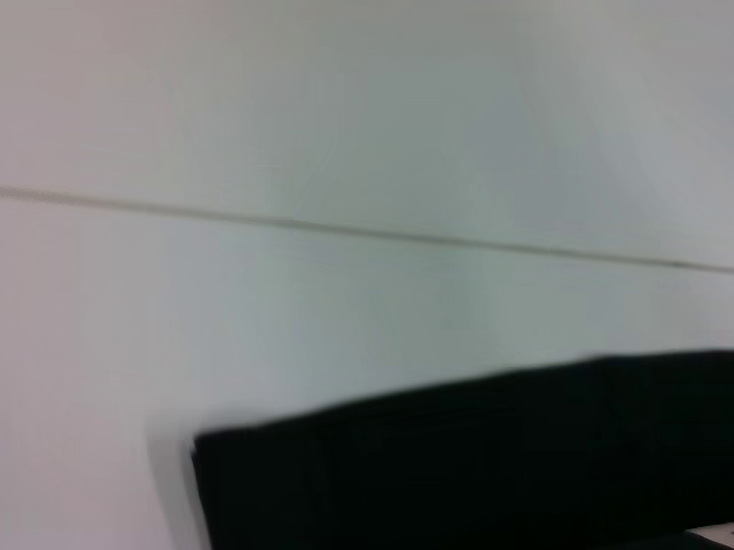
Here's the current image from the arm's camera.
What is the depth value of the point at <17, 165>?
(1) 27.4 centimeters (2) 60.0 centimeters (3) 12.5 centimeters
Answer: 1
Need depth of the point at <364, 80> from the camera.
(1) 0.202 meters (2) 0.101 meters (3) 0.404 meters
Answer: 3
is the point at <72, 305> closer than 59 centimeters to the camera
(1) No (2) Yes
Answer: 2
